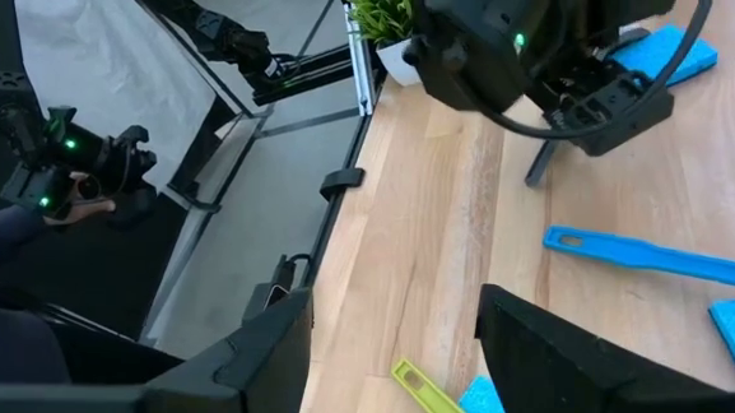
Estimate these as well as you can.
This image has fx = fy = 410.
If this image were displayed mirrored, would the blue sponge located at column 482, row 405 show up on the left or right half? -> Left.
If the handle located at column 635, row 254 is struck on the side facing away from the blue sponge located at column 482, row 405, which way does it get knocked from the camera's view, right or left? -> Left.
Reading the image line by line, starting at the top like a page of text, which of the blue sponge located at column 482, row 405 or the handle located at column 635, row 254 comes earlier? -> The handle.
